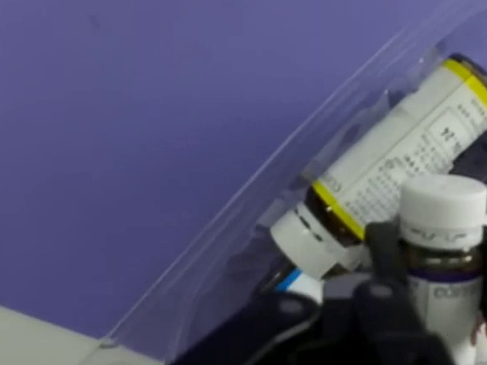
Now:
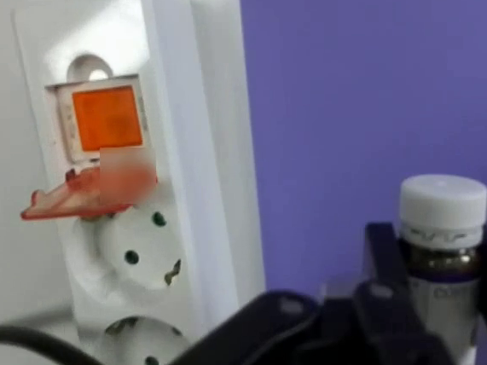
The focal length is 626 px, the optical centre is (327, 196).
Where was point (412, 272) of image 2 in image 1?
on the gripper
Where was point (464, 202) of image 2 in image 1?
moved
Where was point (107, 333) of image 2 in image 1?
out of view
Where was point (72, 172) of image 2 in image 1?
out of view
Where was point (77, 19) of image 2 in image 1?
out of view
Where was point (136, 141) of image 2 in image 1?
out of view
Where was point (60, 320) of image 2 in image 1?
out of view
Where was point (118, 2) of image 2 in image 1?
out of view
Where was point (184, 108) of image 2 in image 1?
out of view
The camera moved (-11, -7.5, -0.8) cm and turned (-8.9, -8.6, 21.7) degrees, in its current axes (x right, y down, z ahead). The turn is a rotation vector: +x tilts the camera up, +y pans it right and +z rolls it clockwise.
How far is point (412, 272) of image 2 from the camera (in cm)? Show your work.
Same point in image 1: it moves with the camera, so can't triangulate
Depth by eye ~ 16.1 cm
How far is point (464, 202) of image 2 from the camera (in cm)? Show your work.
Same point in image 1: it moved, so can't triangulate
Depth by eye ~ 15.6 cm
